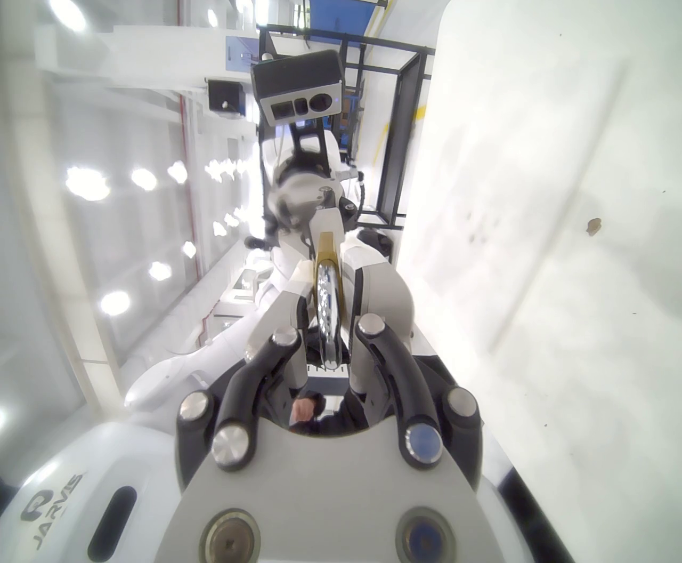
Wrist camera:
Estimate the real-world distance between point [530, 171] and point [578, 142]. Use inches. about 2.1in
For my depth test, please say which of point [530, 171] and point [578, 142] is the farther object. point [530, 171]
How far away does point [218, 139] sit from the point where this was shot? Use inches. about 198.0in
Which sits further from the lens, point [162, 13] or point [210, 417]? point [162, 13]
What is the direct line distance between point [162, 13] and point [210, 417]? Use inches. about 223.5in
What is the distance between the camera and point [480, 66]? Use inches. about 13.7in
dist point [480, 66] to point [218, 139]? Use inches. about 231.7in
